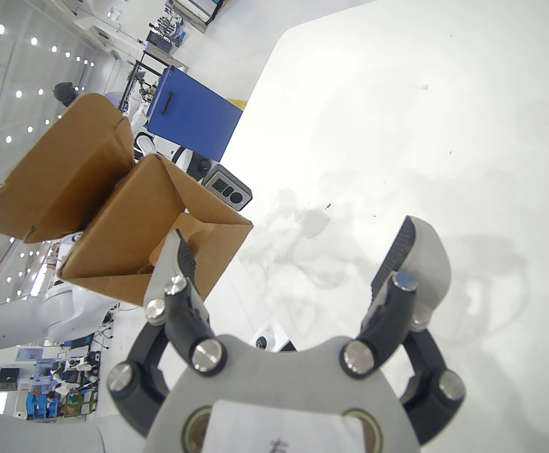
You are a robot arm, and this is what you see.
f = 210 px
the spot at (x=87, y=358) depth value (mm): 3923
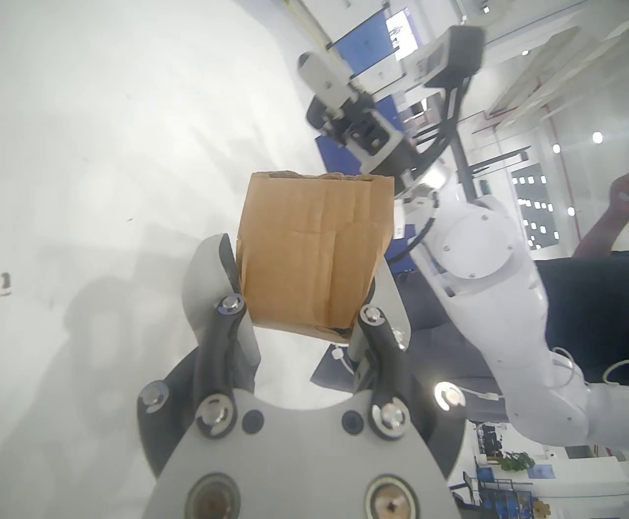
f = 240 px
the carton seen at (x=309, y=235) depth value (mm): 113
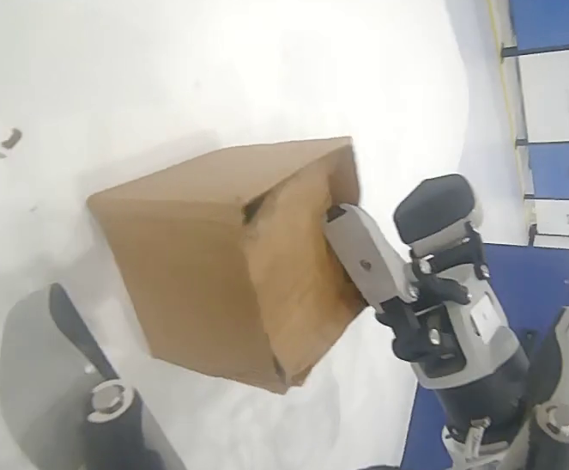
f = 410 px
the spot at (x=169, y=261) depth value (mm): 161
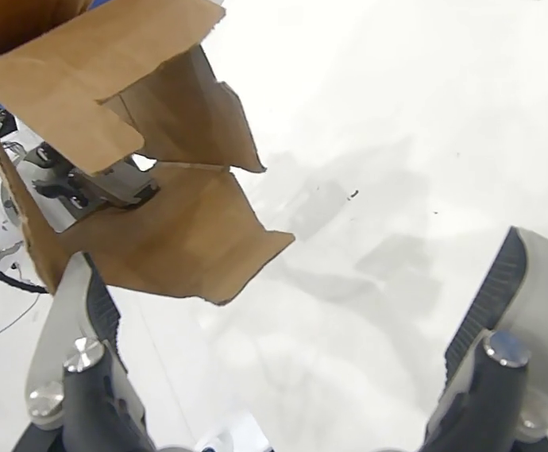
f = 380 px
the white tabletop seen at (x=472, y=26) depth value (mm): 317
